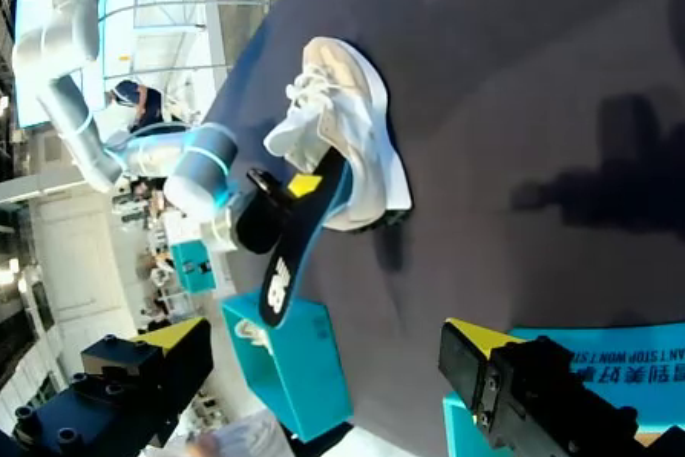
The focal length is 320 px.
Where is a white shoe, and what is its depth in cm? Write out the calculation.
Location: (337, 109)
Endpoints: (268, 149), (384, 122)
Span in the image = √((384 - 268)² + (149 - 122)²) = 119 px
Real span ≈ 15.3 cm
Depth = focal length · real span / span in the image = 320 · 15.3 / 119 = 41.1 cm
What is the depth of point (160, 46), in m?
3.431
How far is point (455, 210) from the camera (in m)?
0.362
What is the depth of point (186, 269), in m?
1.615
